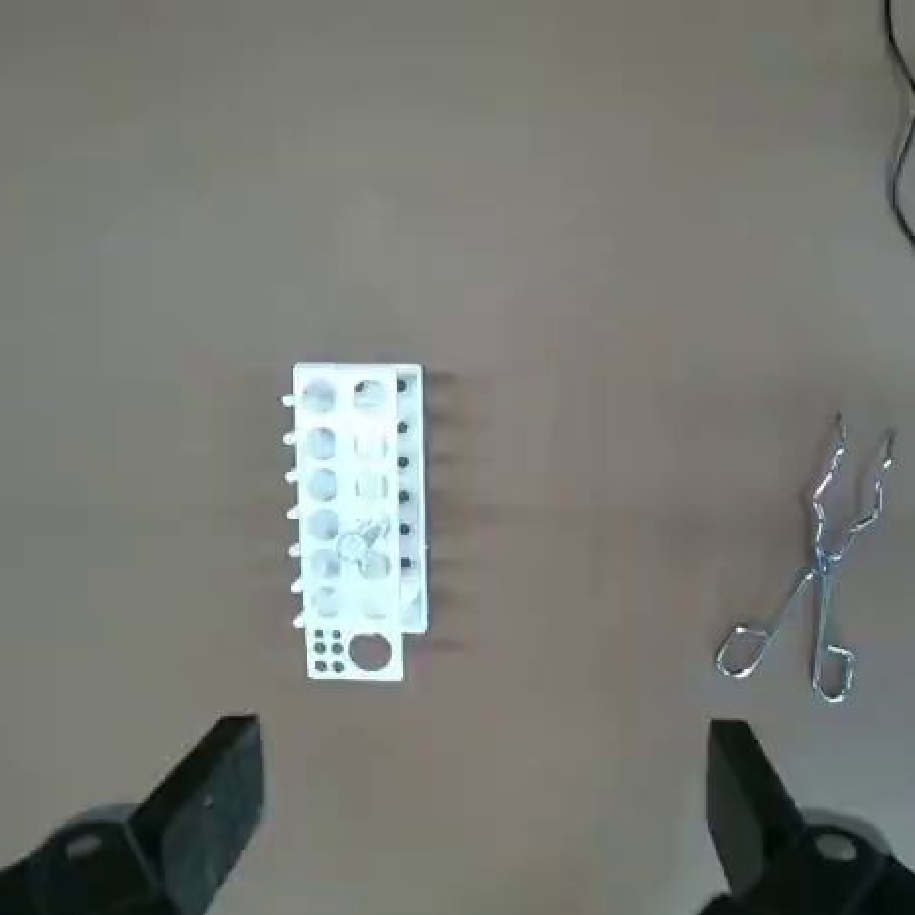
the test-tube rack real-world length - 225 mm
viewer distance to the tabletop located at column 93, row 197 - 587 mm
